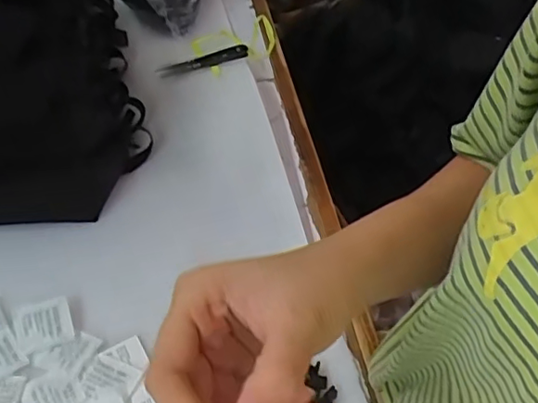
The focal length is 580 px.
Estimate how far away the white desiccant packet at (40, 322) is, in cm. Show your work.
Opposite edges: (14, 333), (72, 319)
True span ≈ 4.7 cm
Apparent span = √((72 - 14)² + (333 - 319)²) = 60 px
Depth = focal length × true span / apparent span = 580 × 4.7 / 60 = 45.4 cm
